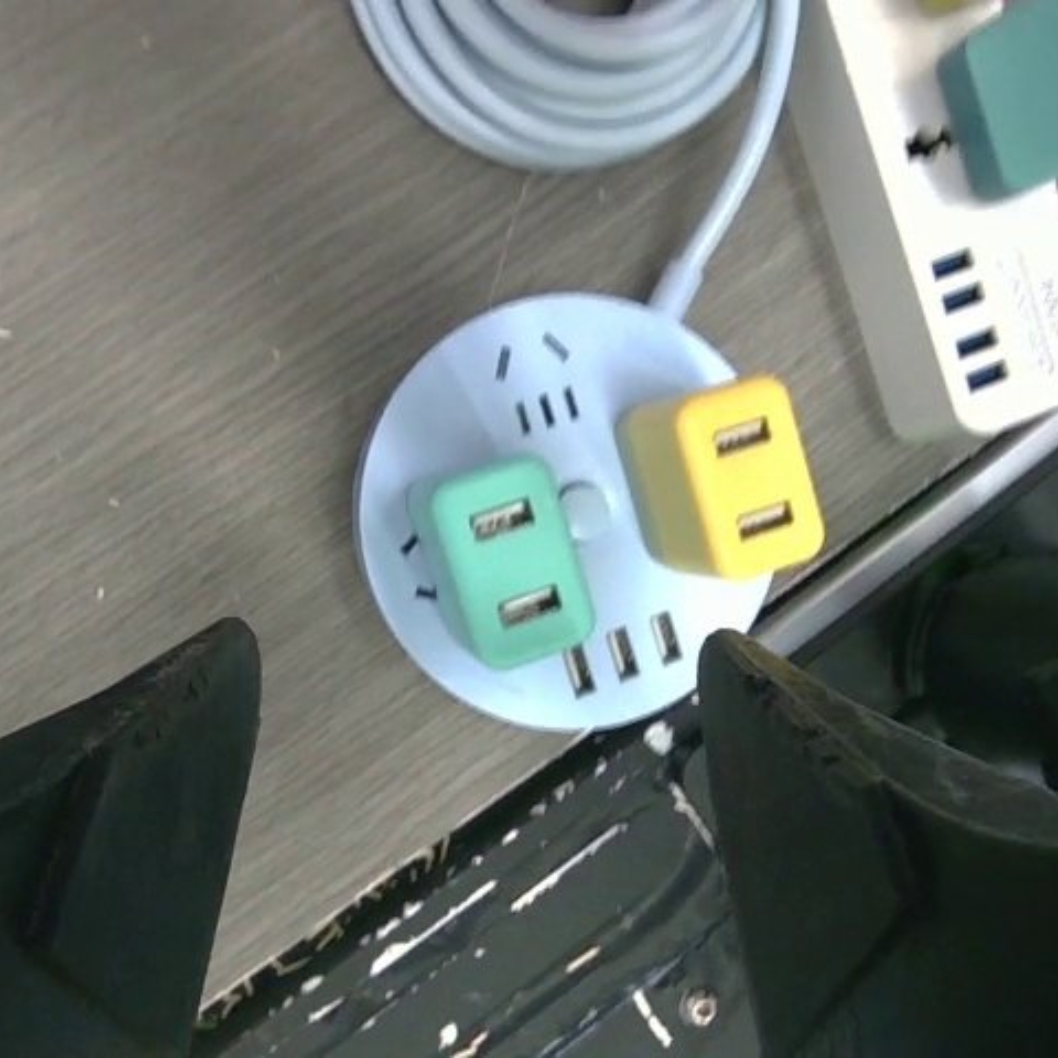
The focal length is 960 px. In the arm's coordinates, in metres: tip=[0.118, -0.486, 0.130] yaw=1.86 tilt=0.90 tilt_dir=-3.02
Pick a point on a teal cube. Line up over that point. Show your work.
Teal cube: at (514, 600)
Going straight down, the gripper lands at: (411, 612)
Error right in the image ≈ 0.015 m
Error up in the image ≈ 0.006 m
Image right, in the arm's axes = (cos(yaw), sin(yaw)) = (cos(1.86), sin(1.86)) = (-0.285, 0.958)
Image up, in the arm's axes = (-sin(yaw), cos(yaw)) = (-0.958, -0.285)
Move = error right × image right + error up × image up = 0.015 × (-0.285, 0.958) + 0.006 × (-0.958, -0.285) = (-0.010, 0.013) m
Goal = tip + move = (0.118, -0.486) + (-0.010, 0.013) = (0.108, -0.473) m
Length of the move = √((-0.010)² + 0.013²) = 0.016 m
Already lined up (within 0.02 m)? 0.016 < 0.02, so yes
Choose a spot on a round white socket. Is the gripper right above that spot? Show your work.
Round white socket: at (527, 384)
Going straight down, the gripper lands at: (411, 612)
Error right in the image ≈ 0.028 m
Error up in the image ≈ 0.055 m
Image right, in the arm's axes = (cos(yaw), sin(yaw)) = (cos(1.86), sin(1.86)) = (-0.285, 0.958)
Image up, in the arm's axes = (-sin(yaw), cos(yaw)) = (-0.958, -0.285)
Move = error right × image right + error up × image up = 0.028 × (-0.285, 0.958) + 0.055 × (-0.958, -0.285) = (-0.061, 0.011) m
Goal = tip + move = (0.118, -0.486) + (-0.061, 0.011) = (0.057, -0.475) m
Length of the move = √((-0.061)² + 0.011²) = 0.062 m
Lined up (within 0.02 m)? 0.062 ≥ 0.02, so no
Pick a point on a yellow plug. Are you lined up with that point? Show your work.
Yellow plug: at (715, 461)
Going straight down, the gripper lands at: (411, 612)
Error right in the image ≈ 0.056 m
Error up in the image ≈ 0.033 m
Image right, in the arm's axes = (cos(yaw), sin(yaw)) = (cos(1.86), sin(1.86)) = (-0.285, 0.958)
Image up, in the arm's axes = (-sin(yaw), cos(yaw)) = (-0.958, -0.285)
Move = error right × image right + error up × image up = 0.056 × (-0.285, 0.958) + 0.033 × (-0.958, -0.285) = (-0.048, 0.044) m
Goal = tip + move = (0.118, -0.486) + (-0.048, 0.044) = (0.070, -0.442) m
Length of the move = √((-0.048)² + 0.044²) = 0.065 m
Lined up (within 0.02 m)? 0.065 ≥ 0.02, so no
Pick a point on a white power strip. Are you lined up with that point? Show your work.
White power strip: at (968, 292)
Going straight down, the gripper lands at: (411, 612)
Error right in the image ≈ 0.149 m
Error up in the image ≈ 0.084 m
Image right, in the arm's axes = (cos(yaw), sin(yaw)) = (cos(1.86), sin(1.86)) = (-0.285, 0.958)
Image up, in the arm's axes = (-sin(yaw), cos(yaw)) = (-0.958, -0.285)
Move = error right × image right + error up × image up = 0.149 × (-0.285, 0.958) + 0.084 × (-0.958, -0.285) = (-0.123, 0.119) m
Goal = tip + move = (0.118, -0.486) + (-0.123, 0.119) = (-0.005, -0.367) m
Length of the move = √((-0.123)² + 0.119²) = 0.171 m
Lined up (within 0.02 m)? 0.171 ≥ 0.02, so no
